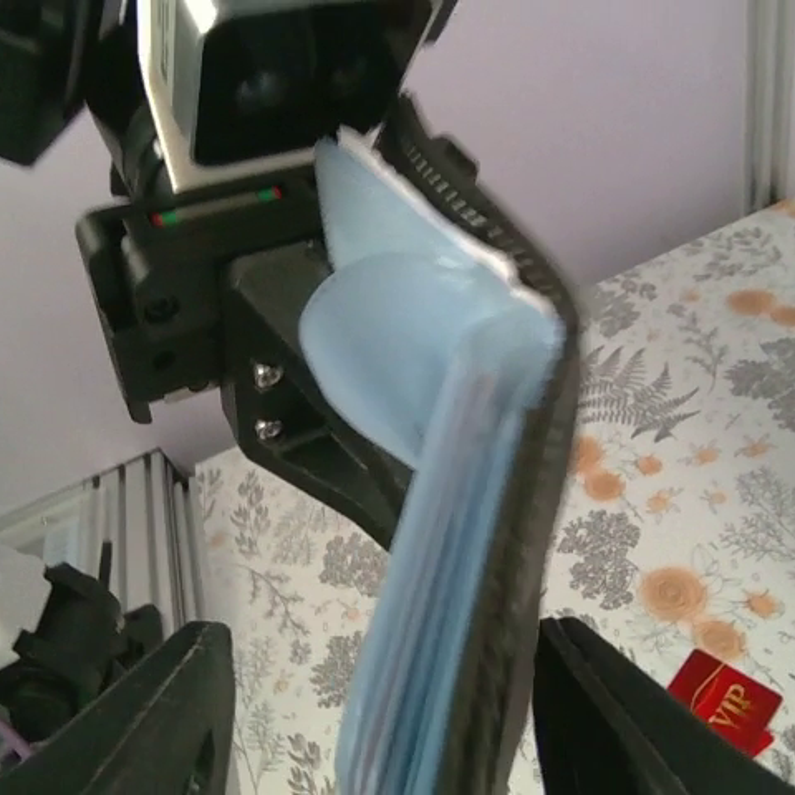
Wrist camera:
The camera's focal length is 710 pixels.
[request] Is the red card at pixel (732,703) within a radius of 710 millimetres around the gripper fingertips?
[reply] yes
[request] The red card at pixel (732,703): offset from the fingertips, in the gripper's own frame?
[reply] right 201 millimetres; down 265 millimetres; forward 233 millimetres
